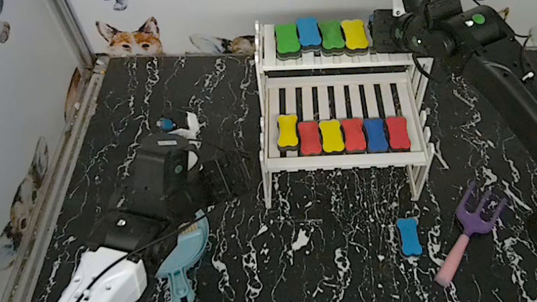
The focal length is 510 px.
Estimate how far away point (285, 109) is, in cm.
97.3
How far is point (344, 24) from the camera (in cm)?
87.2
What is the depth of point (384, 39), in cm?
77.8
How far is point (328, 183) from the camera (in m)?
1.013
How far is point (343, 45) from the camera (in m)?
0.837
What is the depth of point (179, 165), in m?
0.625
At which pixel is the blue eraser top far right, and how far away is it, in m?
(410, 244), 0.918 m
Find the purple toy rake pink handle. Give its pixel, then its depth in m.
(482, 218), 0.959 m
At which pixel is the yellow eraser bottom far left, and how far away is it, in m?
(287, 124), 0.932 m
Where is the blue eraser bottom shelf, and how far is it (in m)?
(376, 141), 0.896 m
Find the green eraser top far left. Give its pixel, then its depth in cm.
(286, 41), 86.9 cm
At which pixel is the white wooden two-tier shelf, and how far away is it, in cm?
(326, 102), 97.8 cm
